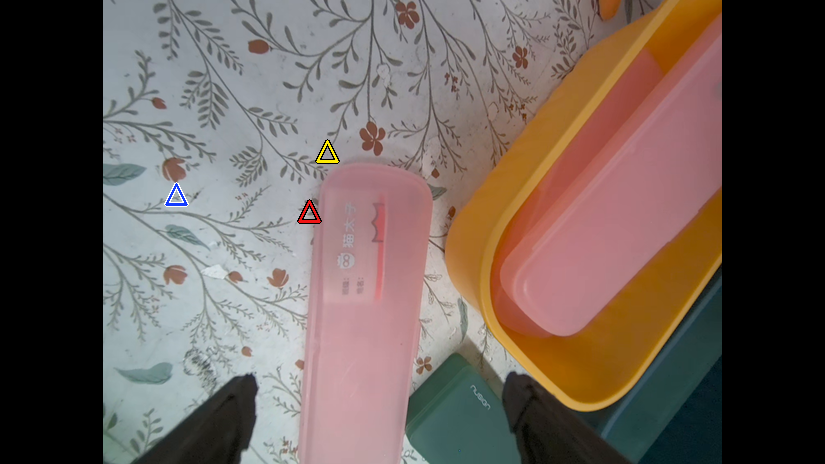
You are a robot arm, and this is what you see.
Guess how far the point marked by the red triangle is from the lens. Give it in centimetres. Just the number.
17
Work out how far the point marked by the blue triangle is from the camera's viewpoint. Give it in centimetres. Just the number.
14
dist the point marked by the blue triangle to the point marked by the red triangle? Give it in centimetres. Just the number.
7
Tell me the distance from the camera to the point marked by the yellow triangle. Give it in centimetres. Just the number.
17
